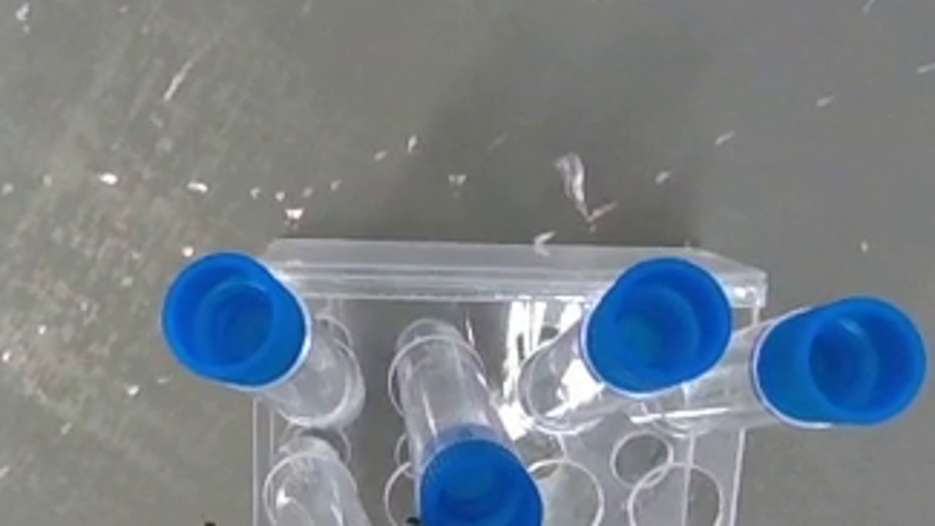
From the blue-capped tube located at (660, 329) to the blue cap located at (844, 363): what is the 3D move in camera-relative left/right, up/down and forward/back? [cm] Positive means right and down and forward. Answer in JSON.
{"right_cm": 1.7, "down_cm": 0.3, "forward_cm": -0.2}
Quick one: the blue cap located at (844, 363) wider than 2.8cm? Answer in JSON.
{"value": false}
